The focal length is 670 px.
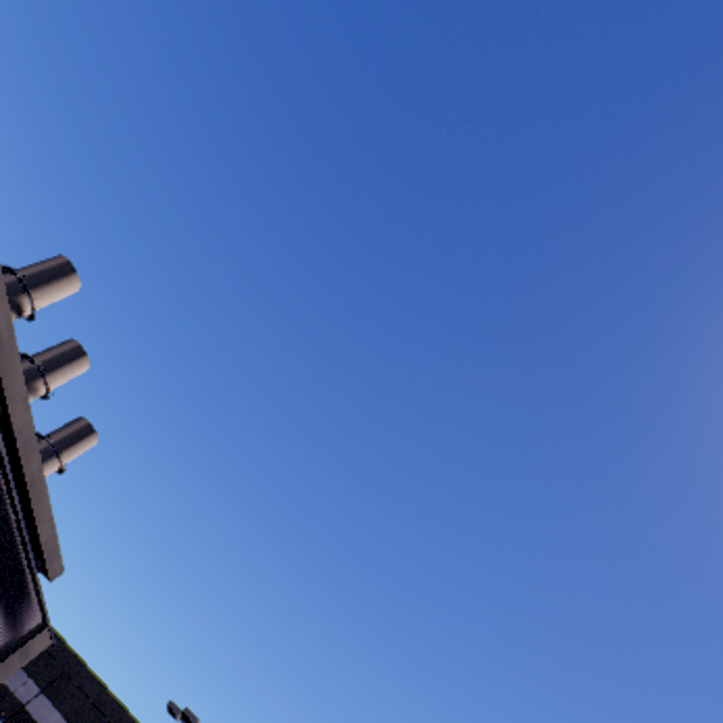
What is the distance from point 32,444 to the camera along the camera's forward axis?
928 inches

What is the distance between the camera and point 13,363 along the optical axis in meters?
21.0

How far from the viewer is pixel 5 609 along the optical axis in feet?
49.7

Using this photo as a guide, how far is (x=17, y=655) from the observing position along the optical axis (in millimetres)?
16144

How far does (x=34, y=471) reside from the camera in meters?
24.4

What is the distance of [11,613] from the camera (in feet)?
50.6

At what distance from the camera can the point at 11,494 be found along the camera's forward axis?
13077mm

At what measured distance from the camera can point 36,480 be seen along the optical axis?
81.1 ft

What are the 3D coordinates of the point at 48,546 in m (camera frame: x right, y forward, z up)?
(-13.38, 27.48, -7.85)

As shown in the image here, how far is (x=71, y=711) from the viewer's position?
3472 centimetres
